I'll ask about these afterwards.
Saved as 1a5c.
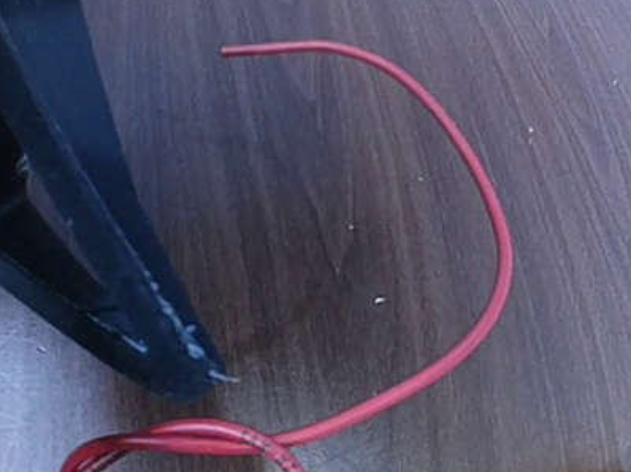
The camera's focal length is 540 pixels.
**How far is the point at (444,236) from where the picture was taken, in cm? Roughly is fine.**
27 cm.

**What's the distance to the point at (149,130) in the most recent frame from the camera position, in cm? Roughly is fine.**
26 cm.

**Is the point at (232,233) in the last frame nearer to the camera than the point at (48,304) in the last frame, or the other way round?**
The point at (48,304) in the last frame.

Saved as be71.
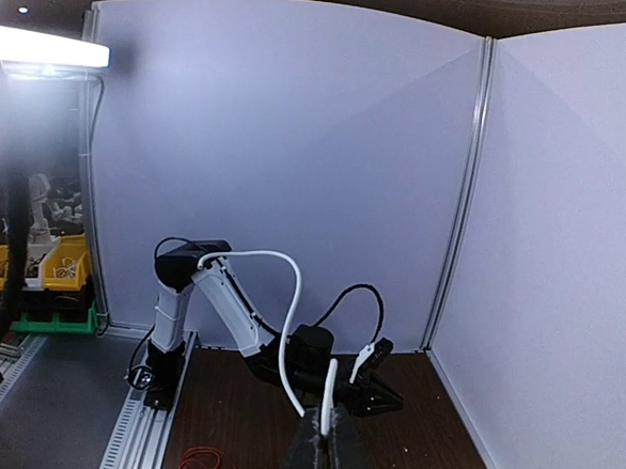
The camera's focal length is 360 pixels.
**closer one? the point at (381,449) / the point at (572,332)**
The point at (572,332).

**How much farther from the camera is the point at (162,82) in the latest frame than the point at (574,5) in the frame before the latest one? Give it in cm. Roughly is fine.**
39 cm.

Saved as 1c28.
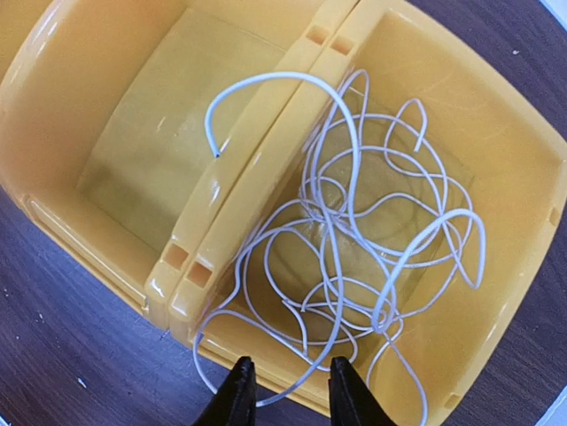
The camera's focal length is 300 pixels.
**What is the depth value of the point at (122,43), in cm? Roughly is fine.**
13 cm.

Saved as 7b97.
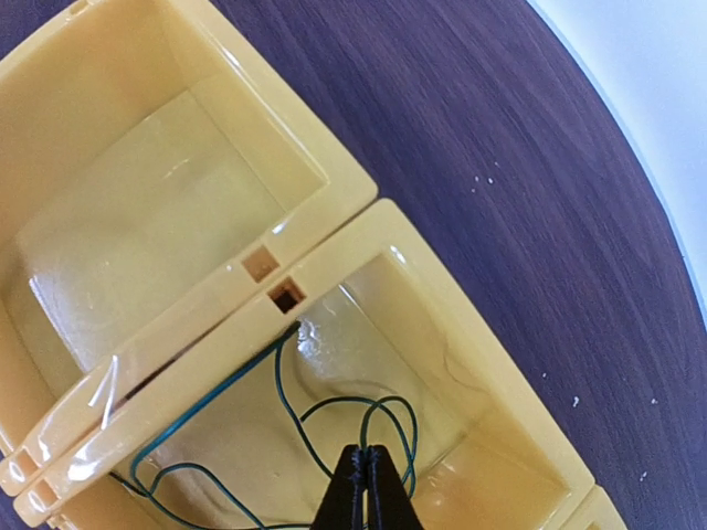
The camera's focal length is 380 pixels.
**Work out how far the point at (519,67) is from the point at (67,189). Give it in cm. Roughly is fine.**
27 cm.

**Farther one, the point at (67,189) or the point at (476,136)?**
The point at (476,136).

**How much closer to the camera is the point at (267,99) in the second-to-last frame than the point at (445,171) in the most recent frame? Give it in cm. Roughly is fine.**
10 cm.

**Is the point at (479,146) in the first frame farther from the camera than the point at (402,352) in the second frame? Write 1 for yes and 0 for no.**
0

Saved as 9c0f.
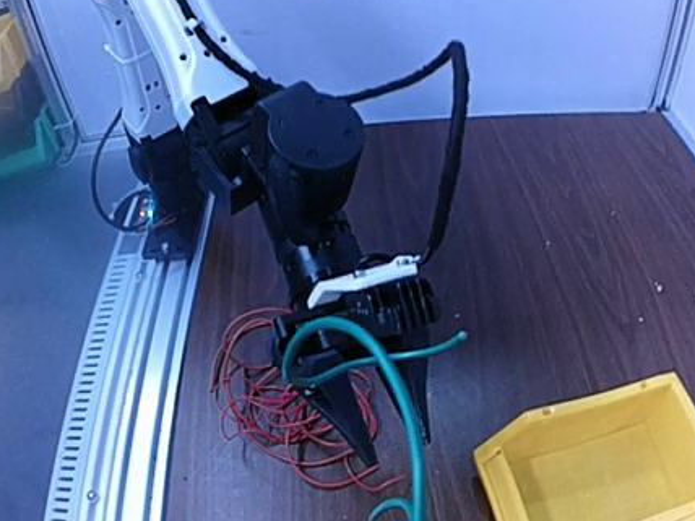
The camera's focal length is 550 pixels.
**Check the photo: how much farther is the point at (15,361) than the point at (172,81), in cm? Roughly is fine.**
20 cm.

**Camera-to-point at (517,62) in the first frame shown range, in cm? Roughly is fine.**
33 cm.

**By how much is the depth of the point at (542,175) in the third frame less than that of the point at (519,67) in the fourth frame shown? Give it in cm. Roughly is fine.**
11 cm.

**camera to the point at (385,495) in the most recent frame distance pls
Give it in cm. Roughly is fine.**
44 cm.

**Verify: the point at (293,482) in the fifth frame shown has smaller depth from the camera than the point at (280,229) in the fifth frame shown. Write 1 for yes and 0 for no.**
0

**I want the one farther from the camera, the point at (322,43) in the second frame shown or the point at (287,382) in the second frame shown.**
The point at (322,43) in the second frame shown.

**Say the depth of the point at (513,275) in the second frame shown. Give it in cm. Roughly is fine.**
73 cm.

